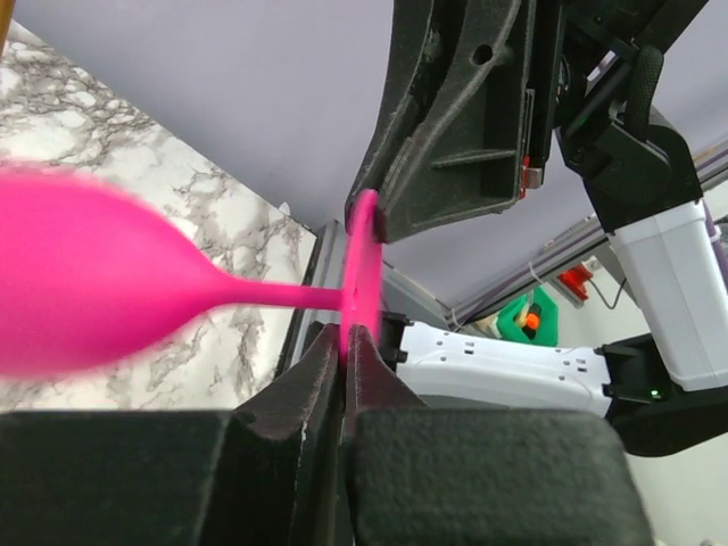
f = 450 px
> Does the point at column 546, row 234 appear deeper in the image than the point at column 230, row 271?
Yes
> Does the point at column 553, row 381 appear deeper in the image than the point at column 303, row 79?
No
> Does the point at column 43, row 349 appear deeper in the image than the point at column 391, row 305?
No
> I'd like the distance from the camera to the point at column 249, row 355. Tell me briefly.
The point at column 249, row 355 sits about 50.2 centimeters away.
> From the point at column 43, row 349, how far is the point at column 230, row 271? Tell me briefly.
That's roughly 40.8 centimeters.
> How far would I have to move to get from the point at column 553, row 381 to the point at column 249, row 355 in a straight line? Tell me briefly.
31.7 centimeters or so.
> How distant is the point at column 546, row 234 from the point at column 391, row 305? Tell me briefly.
I'd say 27.0 centimeters.
